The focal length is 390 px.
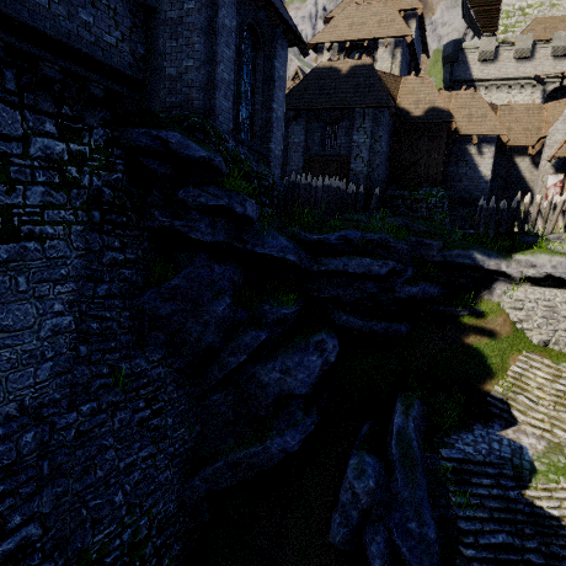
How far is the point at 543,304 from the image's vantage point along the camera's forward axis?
54.1ft

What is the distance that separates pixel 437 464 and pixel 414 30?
29334mm

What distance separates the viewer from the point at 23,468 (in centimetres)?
798

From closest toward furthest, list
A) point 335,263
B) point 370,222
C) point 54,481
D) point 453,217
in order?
1. point 54,481
2. point 335,263
3. point 370,222
4. point 453,217

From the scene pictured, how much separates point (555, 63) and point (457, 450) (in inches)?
1508

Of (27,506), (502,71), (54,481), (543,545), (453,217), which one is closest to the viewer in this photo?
(27,506)

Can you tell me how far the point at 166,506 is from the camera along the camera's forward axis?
1134cm

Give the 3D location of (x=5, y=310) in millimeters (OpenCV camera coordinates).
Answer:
(-5179, 562, 7856)

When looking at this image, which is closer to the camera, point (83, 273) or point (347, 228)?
point (83, 273)

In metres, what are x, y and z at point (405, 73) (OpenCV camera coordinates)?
(8.77, -14.68, 28.07)

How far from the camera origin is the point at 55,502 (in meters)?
8.62

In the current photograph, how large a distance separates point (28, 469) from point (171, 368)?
13.4ft

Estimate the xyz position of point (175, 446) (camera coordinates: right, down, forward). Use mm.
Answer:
(-3120, 4847, 11629)

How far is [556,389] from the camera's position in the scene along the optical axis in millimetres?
14317

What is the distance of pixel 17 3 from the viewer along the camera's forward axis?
7.24 metres

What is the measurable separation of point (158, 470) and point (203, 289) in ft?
17.2

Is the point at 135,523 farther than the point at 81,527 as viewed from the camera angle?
Yes

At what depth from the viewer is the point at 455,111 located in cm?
2566

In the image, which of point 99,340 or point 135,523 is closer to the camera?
point 99,340

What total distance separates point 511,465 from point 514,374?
4.87 meters

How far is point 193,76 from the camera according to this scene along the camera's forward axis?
1207 cm

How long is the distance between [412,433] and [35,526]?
961 centimetres

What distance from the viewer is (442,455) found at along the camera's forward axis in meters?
11.6
